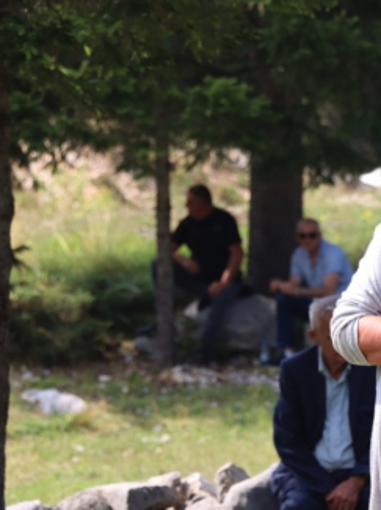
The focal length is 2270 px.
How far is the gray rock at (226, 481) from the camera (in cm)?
1172.4
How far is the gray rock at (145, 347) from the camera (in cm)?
2089.7
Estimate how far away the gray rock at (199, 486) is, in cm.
1183.6
